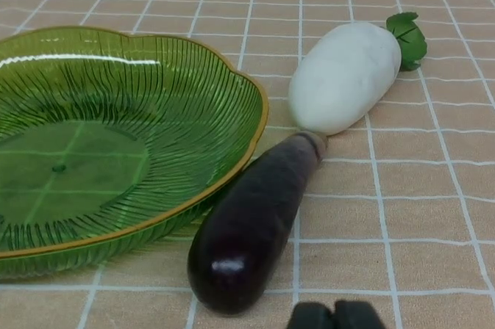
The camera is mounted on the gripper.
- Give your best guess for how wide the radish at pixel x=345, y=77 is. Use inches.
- 2.3 inches
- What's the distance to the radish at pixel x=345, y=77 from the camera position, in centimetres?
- 42.7 centimetres
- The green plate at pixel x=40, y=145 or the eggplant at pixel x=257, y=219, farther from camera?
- The green plate
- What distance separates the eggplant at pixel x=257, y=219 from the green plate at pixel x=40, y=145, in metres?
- 0.189 metres
